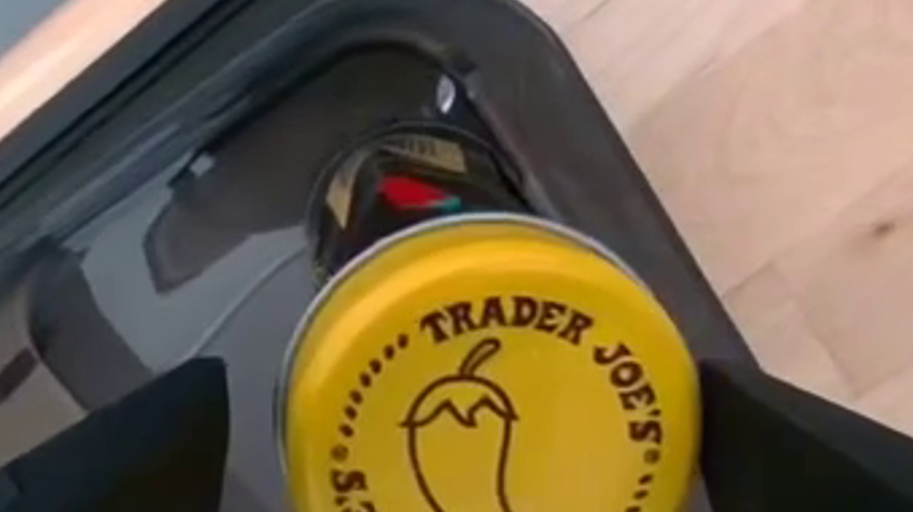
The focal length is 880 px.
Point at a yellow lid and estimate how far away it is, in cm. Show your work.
Location: (491, 394)
Edges: (284, 423), (698, 423)
Apparent size = 698 - 284 = 414 px
Physical size: about 4.5 cm
Depth = focal length * physical size / apparent size = 880 * 4.5 / 414 = 9.6 cm
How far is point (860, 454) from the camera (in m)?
0.076
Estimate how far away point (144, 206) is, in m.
0.198
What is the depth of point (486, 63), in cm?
18.9
